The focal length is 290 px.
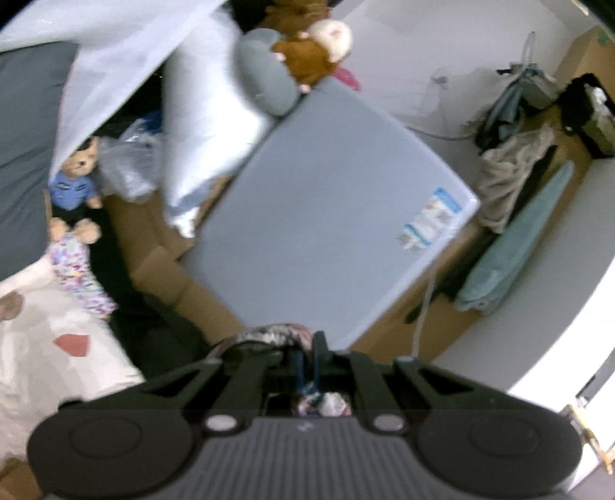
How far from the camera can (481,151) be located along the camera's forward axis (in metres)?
0.77

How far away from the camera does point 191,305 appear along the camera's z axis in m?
0.65

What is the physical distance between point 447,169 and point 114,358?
776mm

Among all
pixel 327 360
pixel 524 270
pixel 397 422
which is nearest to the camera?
pixel 397 422

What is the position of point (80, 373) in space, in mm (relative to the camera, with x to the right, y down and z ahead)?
(-418, 199, 402)

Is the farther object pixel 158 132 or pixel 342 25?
pixel 158 132

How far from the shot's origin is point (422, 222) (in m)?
0.54

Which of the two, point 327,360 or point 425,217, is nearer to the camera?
point 327,360

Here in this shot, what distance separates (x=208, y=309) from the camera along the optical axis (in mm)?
644

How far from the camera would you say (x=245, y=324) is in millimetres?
635

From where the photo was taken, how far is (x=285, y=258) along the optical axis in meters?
0.62

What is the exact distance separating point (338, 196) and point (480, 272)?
0.44m

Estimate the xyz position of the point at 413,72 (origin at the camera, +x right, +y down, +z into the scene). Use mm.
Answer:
(400, -705, 830)

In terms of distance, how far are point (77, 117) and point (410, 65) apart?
104.3 cm

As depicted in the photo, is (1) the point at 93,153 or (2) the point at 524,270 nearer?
(1) the point at 93,153

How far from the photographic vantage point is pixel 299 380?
93 millimetres

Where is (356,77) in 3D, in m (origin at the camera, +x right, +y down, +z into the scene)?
(0.188, -0.674, 0.869)

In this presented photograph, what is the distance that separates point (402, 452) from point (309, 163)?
573mm

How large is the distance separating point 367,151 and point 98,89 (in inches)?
22.63

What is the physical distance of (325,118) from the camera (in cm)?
54.1

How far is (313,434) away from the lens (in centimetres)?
6.2

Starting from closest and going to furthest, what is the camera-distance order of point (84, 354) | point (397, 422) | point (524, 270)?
point (397, 422) → point (84, 354) → point (524, 270)

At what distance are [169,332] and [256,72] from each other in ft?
1.86
